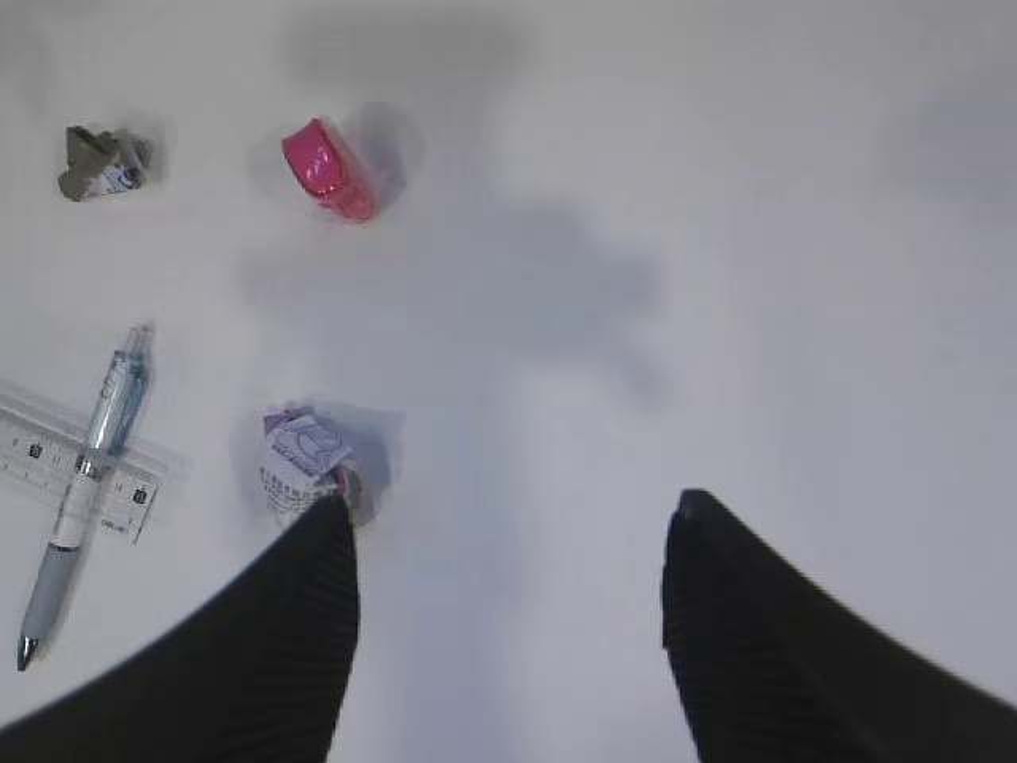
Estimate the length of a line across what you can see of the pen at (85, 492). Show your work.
Physical size ~ 15.1 cm
Opposite edges: (21, 670), (146, 326)
Apparent size = sqrt((146 - 21)**2 + (670 - 326)**2) = 366 px
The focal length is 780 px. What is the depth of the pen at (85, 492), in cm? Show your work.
Depth = focal length * physical size / apparent size = 780 * 15.1 / 366 = 32.2 cm
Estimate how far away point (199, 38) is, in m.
0.340
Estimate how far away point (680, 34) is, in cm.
31.6
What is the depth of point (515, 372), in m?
0.316
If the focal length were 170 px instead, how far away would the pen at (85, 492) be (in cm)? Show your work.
Depth = focal length * physical size / apparent size = 170 * 15.1 / 366 = 7.0 cm
